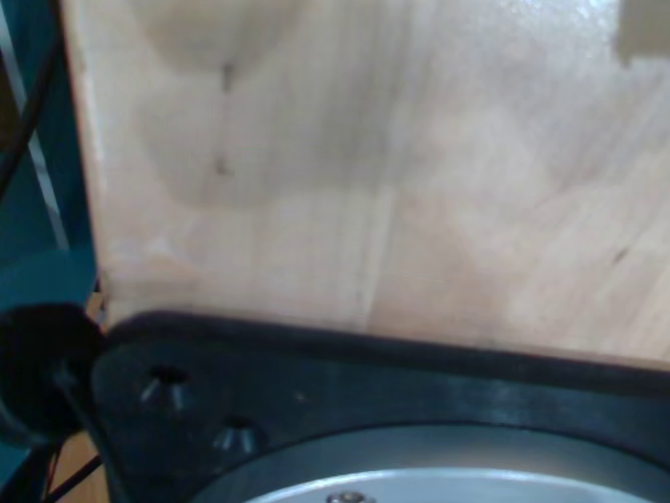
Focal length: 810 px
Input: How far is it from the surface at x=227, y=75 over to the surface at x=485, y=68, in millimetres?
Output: 30
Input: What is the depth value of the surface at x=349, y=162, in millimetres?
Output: 105
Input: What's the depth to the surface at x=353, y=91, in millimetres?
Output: 98
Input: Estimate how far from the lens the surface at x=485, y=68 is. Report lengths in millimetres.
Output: 95
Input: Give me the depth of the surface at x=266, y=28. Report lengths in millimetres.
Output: 93
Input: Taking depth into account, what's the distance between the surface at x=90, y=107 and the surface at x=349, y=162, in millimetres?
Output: 33
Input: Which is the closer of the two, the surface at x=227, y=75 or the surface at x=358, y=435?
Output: surface at x=227, y=75
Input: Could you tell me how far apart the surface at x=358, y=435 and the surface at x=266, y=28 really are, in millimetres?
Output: 74
